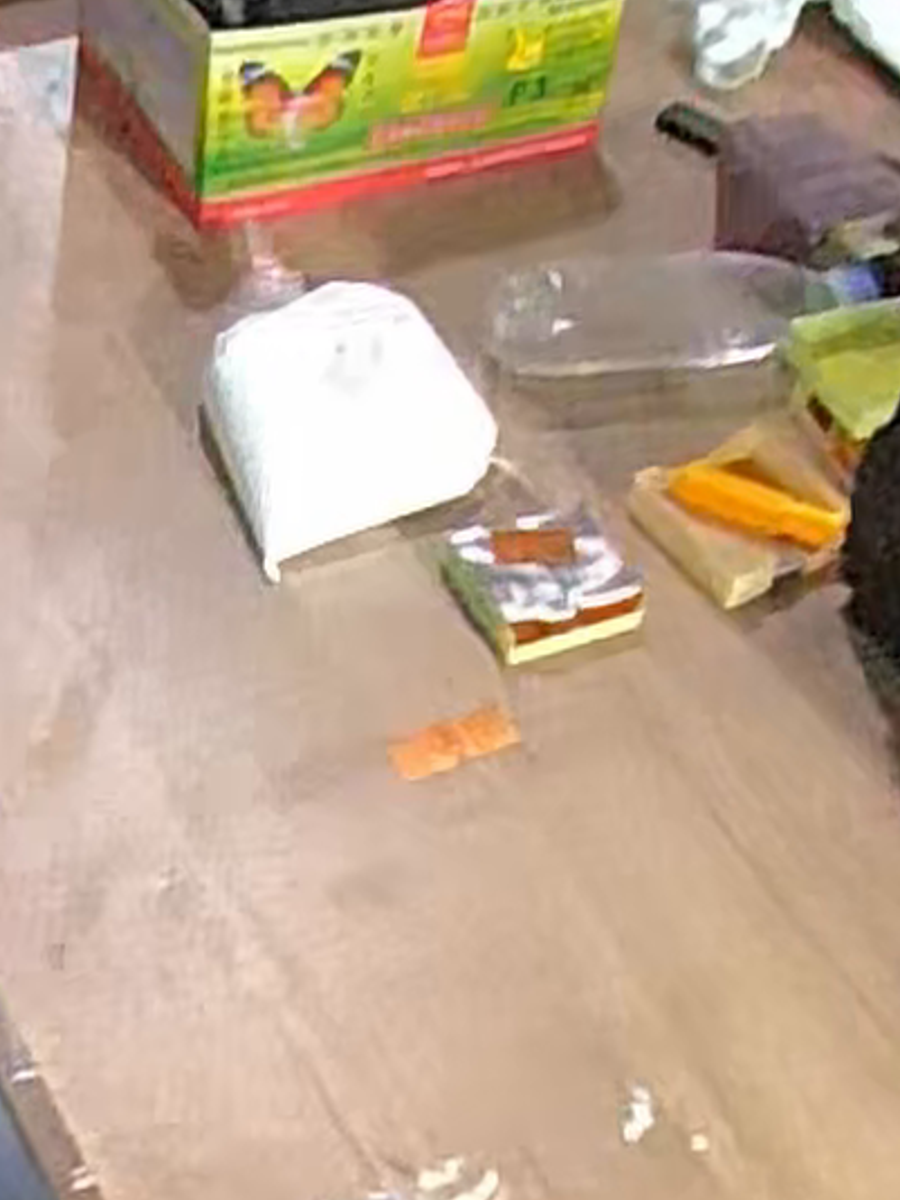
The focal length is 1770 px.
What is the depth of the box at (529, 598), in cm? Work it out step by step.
Opposite edges: (460, 607), (624, 554)
Real size ~ 7.0 cm
Size in the image = sqrt((624 - 460)**2 + (607 - 554)**2) = 172 px
Depth = focal length * real size / size in the image = 1770 * 7.0 / 172 = 72.0 cm
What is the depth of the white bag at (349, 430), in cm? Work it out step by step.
Opposite edges: (227, 483), (470, 377)
Real size ~ 11.5 cm
Size in the image = sqrt((470 - 227)**2 + (483 - 377)**2) = 265 px
Depth = focal length * real size / size in the image = 1770 * 11.5 / 265 = 76.8 cm
